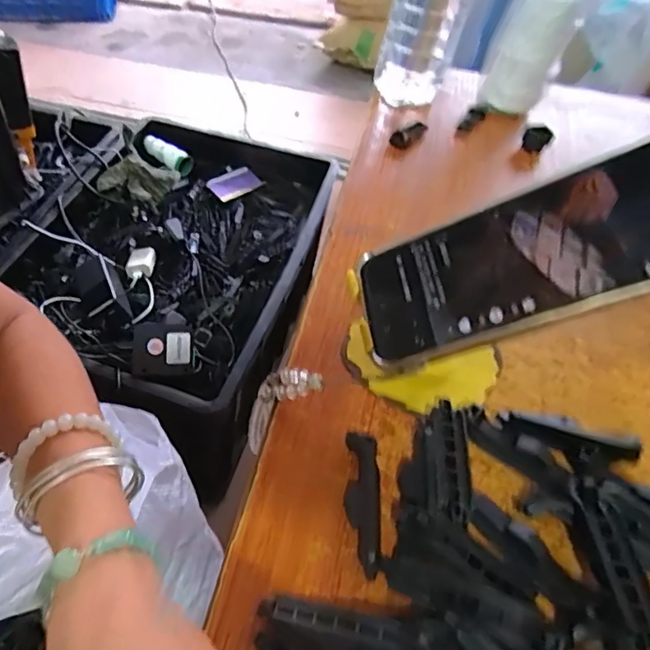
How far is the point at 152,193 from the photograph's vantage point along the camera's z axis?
91.4 cm

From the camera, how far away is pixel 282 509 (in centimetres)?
27.5

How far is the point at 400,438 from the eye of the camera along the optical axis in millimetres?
320

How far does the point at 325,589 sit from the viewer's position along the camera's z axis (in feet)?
0.830

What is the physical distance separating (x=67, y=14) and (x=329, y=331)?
2340mm

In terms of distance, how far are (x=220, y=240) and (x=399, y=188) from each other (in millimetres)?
385

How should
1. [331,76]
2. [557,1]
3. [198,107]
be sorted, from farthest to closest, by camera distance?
[331,76], [198,107], [557,1]

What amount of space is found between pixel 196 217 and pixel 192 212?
0.048 ft

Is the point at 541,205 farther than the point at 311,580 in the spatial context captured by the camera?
Yes

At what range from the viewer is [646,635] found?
0.835 feet

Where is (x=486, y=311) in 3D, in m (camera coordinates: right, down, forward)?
(0.077, -0.006, 0.282)

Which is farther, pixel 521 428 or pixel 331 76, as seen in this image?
pixel 331 76

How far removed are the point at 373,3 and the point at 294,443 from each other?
6.042 feet

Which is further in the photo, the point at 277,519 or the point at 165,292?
the point at 165,292

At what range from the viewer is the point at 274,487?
0.930ft

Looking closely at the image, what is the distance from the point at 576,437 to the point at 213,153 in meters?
0.915

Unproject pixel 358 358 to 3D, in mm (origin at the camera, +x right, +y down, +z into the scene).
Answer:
(18, 22, 344)

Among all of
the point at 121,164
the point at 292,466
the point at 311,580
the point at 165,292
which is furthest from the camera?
the point at 121,164

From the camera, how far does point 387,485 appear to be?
0.296m

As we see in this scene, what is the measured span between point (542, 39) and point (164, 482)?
50.8 centimetres

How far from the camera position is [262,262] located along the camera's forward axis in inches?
34.45

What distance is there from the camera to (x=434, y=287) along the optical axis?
0.989ft

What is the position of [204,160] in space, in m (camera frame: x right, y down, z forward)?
(-0.257, -0.343, 1.080)
